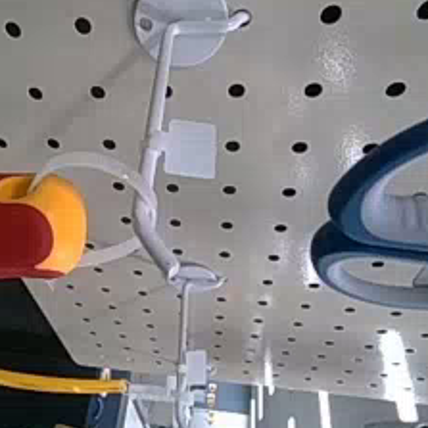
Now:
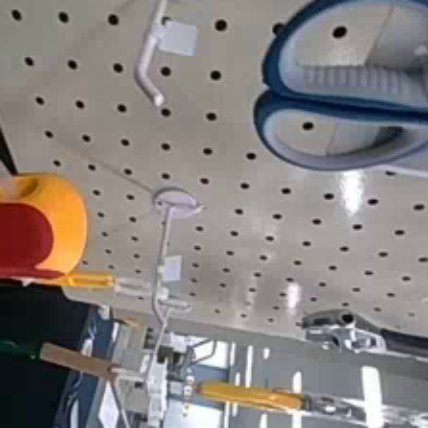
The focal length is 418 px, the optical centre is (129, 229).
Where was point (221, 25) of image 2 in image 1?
[237, 90]
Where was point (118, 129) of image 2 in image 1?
[116, 207]
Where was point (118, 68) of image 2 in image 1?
[109, 144]
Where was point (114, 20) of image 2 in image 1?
[99, 93]
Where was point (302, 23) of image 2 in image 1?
[404, 162]
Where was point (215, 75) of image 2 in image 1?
[232, 146]
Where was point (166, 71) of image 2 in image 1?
hidden
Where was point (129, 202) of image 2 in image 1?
[137, 277]
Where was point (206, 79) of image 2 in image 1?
[221, 151]
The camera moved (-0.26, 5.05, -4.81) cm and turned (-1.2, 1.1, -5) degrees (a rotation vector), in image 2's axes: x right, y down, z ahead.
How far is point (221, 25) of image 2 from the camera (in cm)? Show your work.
In image 1: (237, 90)
Lens distortion: small
With the camera's turn undone = (237, 90) rotated by (1.2, -1.1, 5) degrees = (241, 91)
Parallax in y = 91 - 25 = 66 px
Pixels from centre = 91 - 229 = -138 px
Depth = (focal length * move down - pixels from centre * move ahead) / parallax = (418 * 5.05 - (-138) * (-4.81)) / 66 = (2110.9 - 663.78) / 66 = 1447.12 / 66 = 21.9 cm
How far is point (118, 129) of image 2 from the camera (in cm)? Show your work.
In image 1: (116, 207)
Lens distortion: small
With the camera's turn undone = (116, 207) rotated by (1.2, -1.1, 5) degrees = (110, 197)
Parallax in y = 197 - 129 = 68 px
Pixels from centre = 197 - 229 = -32 px
Depth = (focal length * move down - pixels from centre * move ahead) / parallax = (418 * 5.05 - (-32) * (-4.81)) / 68 = (2110.9 - 153.92) / 68 = 1956.98 / 68 = 28.8 cm
